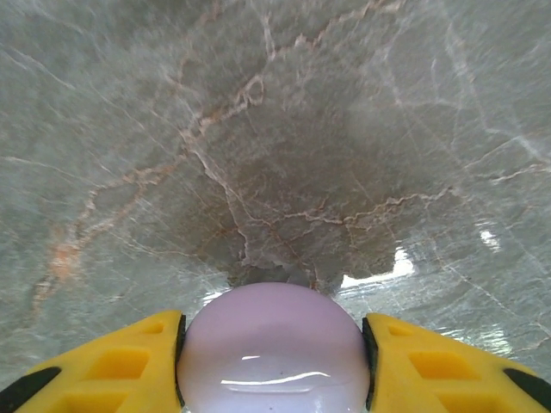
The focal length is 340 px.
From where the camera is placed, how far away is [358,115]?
88 mm

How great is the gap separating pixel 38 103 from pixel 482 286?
0.467ft

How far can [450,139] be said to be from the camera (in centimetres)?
8.9

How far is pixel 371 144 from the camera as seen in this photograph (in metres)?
0.09

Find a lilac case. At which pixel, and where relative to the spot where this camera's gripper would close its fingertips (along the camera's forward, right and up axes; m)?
(274,353), offset (-0.019, -0.001, 0.002)

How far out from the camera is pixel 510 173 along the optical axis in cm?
9.1

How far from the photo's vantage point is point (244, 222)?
0.10 m

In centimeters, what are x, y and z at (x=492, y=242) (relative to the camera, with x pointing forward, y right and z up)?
(9.9, 6.4, -1.1)

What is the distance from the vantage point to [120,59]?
8.7 centimetres

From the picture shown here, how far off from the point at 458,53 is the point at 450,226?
0.05m

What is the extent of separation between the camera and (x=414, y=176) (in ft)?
0.31

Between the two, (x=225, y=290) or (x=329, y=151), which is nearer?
(x=329, y=151)

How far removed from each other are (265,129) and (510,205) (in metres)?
0.07

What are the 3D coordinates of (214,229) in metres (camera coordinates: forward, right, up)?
(0.104, -0.020, -0.008)

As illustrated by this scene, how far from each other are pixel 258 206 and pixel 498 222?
0.07 meters

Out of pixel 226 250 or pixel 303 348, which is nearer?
pixel 303 348

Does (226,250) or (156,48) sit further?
(226,250)

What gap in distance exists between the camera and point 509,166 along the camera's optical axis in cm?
9.0
